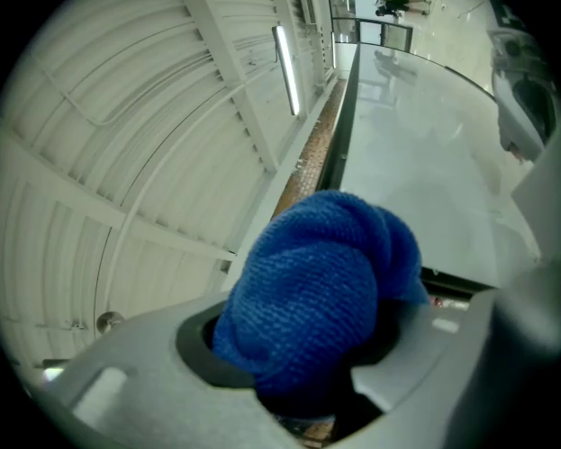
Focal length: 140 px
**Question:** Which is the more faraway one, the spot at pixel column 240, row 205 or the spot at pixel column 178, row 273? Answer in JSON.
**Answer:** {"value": "spot at pixel column 240, row 205"}

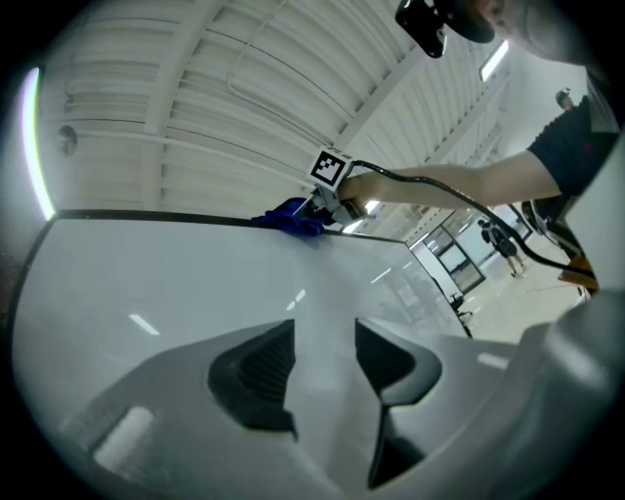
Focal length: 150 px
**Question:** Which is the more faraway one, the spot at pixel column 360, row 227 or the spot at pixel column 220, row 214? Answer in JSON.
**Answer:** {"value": "spot at pixel column 360, row 227"}

